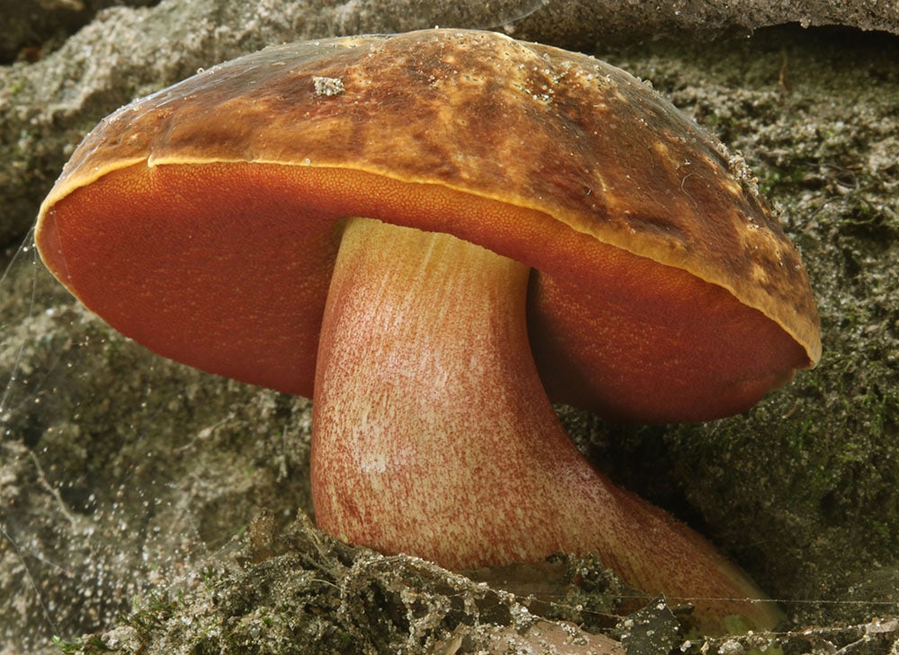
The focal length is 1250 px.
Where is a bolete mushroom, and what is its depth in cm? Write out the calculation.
Position in the image: (446, 283)
Opposite edges: (79, 148), (759, 396)
Size in the image = √((759 - 79)² + (396 - 148)²) = 724 px
True size ≈ 10.8 cm
Depth = focal length · true size / size in the image = 1250 · 10.8 / 724 = 18.6 cm
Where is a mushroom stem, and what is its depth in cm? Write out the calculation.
Position in the image: (474, 430)
Opposite edges: (330, 297), (758, 628)
Size in the image = √((758 - 330)² + (628 - 297)²) = 541 px
True size ≈ 8.3 cm
Depth = focal length · true size / size in the image = 1250 · 8.3 / 541 = 19.2 cm
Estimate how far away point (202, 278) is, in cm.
22.2
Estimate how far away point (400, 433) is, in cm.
18.7
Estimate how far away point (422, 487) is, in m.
0.185
